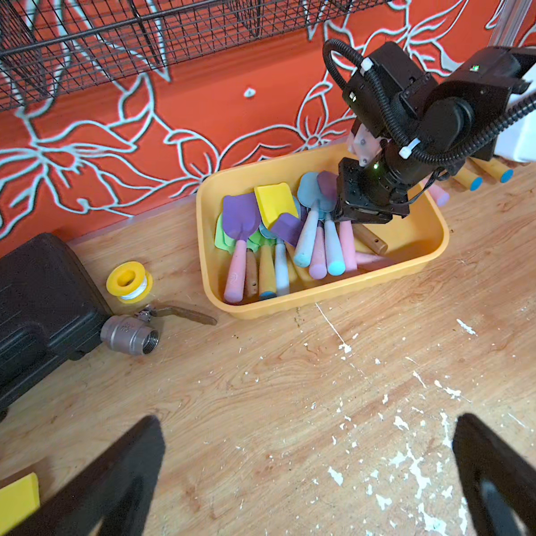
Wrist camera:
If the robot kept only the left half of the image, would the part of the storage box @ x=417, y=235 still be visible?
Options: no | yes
no
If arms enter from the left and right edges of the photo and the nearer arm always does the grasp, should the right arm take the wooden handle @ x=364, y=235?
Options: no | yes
yes
